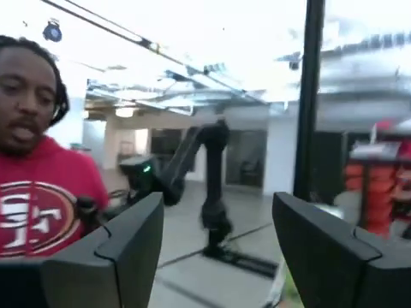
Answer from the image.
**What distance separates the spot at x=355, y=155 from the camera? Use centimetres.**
244.7 cm

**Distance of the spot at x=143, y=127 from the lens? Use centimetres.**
520.9 cm

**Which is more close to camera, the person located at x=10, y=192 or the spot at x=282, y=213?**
the spot at x=282, y=213

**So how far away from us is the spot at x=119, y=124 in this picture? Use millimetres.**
5159 mm

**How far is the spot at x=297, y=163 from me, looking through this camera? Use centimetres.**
68.9 cm

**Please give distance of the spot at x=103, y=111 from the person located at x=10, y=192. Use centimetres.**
490.5 cm

